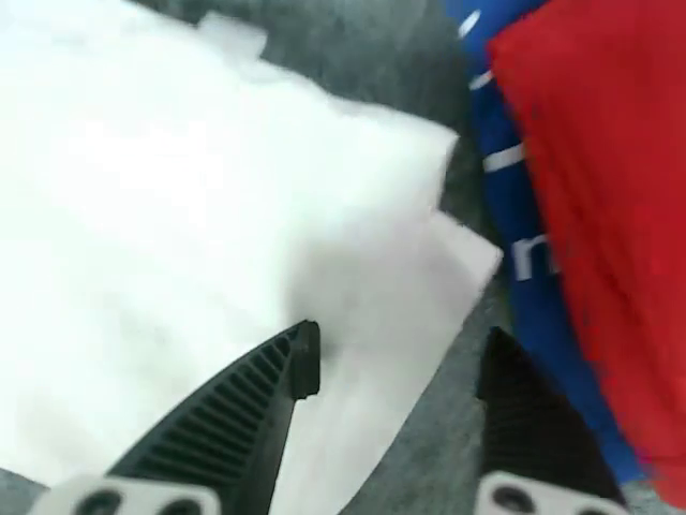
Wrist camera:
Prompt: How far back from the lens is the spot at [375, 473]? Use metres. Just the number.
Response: 0.170

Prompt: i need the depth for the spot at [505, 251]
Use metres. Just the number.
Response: 0.150

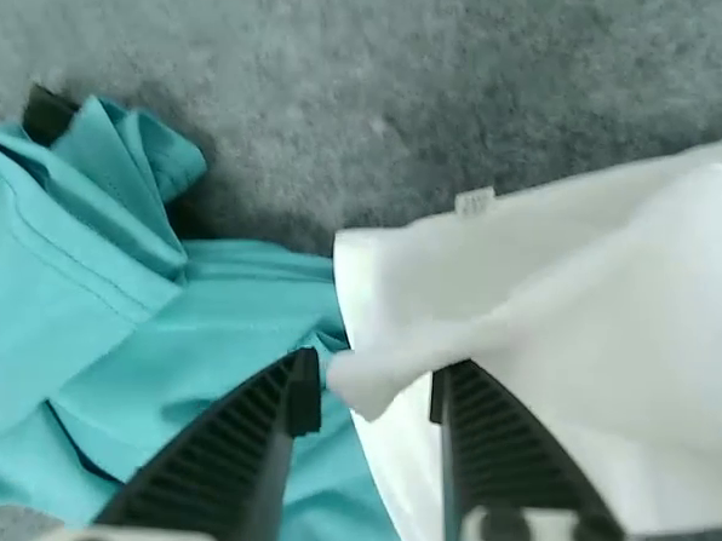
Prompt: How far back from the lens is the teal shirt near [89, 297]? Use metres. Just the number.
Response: 0.177

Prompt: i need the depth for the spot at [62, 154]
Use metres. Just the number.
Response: 0.201

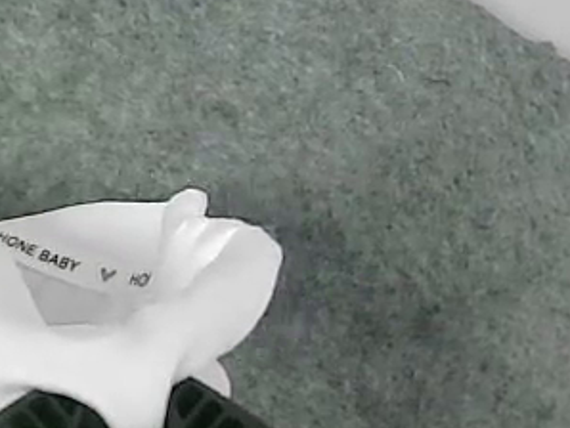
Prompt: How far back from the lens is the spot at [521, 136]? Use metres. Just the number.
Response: 0.368

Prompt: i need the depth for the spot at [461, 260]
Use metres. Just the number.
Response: 0.343

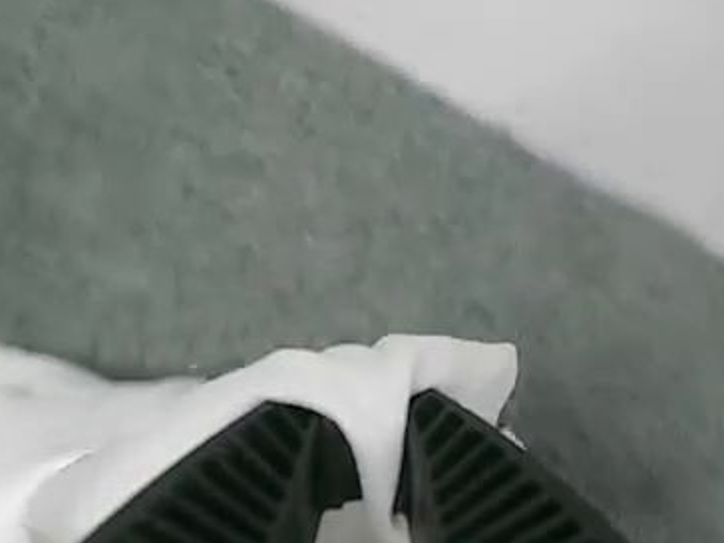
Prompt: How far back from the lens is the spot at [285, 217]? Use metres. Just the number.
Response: 0.389

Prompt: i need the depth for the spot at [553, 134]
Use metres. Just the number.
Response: 0.432

